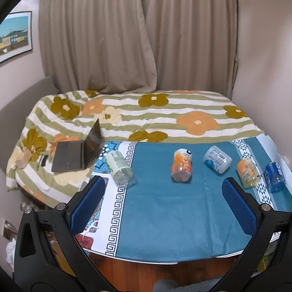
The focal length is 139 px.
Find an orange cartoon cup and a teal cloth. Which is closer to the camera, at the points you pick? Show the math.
Orange cartoon cup: at (181, 164), depth ~ 37.4 cm
Teal cloth: at (165, 213), depth ~ 32.3 cm
Comparison: 32.3 < 37.4
Answer: teal cloth
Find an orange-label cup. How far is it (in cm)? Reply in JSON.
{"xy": [248, 172], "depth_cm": 34.7}
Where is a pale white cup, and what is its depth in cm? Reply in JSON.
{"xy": [217, 159], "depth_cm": 39.6}
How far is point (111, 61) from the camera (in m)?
1.190
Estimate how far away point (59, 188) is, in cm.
56.2
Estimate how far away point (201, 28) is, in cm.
107.0
